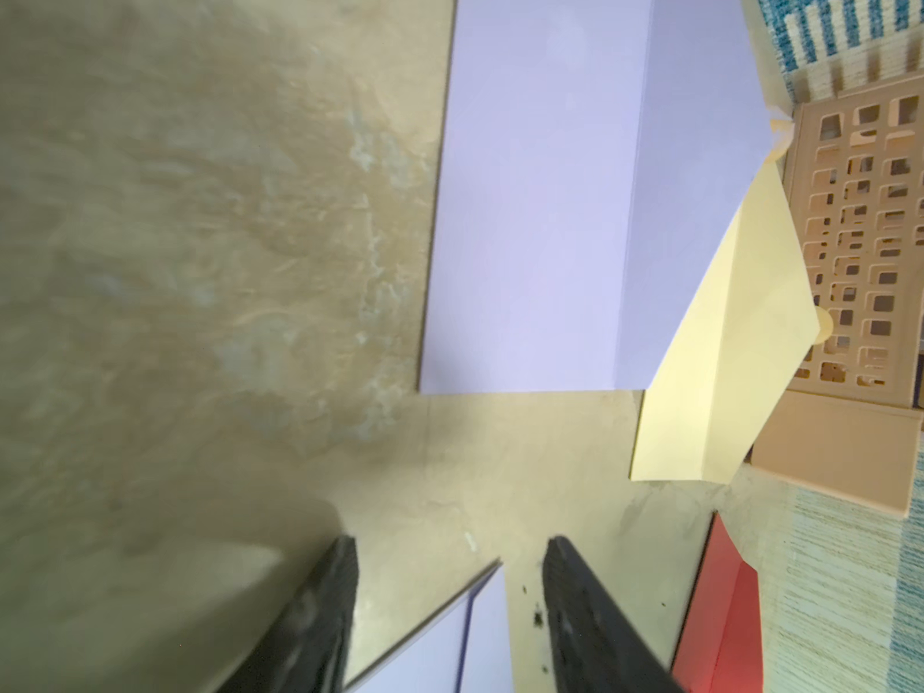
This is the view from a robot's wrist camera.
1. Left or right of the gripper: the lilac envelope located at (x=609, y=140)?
Relative to the gripper, the lilac envelope located at (x=609, y=140) is on the right.
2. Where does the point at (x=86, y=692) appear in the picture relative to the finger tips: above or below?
In the picture, the point at (x=86, y=692) is below the finger tips.
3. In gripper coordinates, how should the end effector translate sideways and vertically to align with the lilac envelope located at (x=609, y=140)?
The in-plane displacement from the gripper axis to the lilac envelope located at (x=609, y=140) amounts to 6.3 cm to the right and 8.4 cm up.
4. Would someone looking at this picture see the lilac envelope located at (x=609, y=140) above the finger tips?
Yes.
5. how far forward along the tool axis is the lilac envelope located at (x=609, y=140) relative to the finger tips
The forward offset of the lilac envelope located at (x=609, y=140) from the gripper's fingertips along the tool axis is 11.1 cm.
